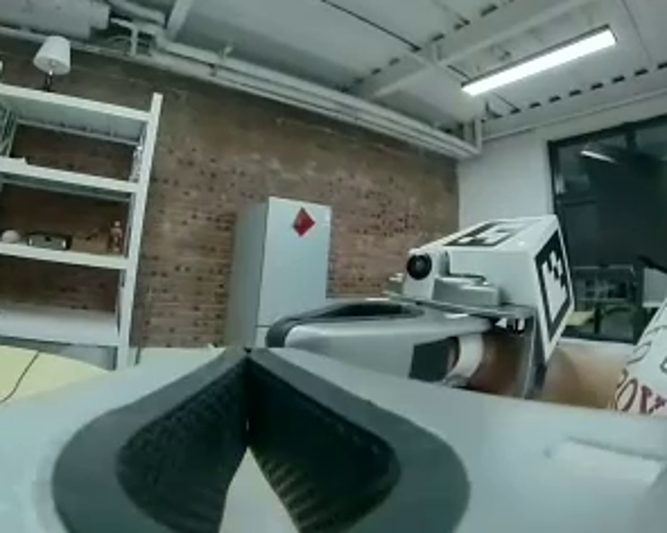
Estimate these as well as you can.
**Question:** what's the gap in depth from the surface at <184, 294> to the surface at <419, 215>
(Unit: feet) A rough figure will do.
**Answer:** ~5 feet

**Question:** distance from camera to the surface at <73, 220>? (Unit: feet) A rough figure will do.
**Answer:** ~6 feet

**Question:** Is the surface at <87, 37> located more distant from the camera compared to the surface at <503, 150>? Answer yes or no.
**Answer:** no

**Question:** Find the real distance, not the image one, between the surface at <503, 150> and the surface at <543, 68>. (Unit: feet) A rough figure will do.
**Answer:** ~6 feet

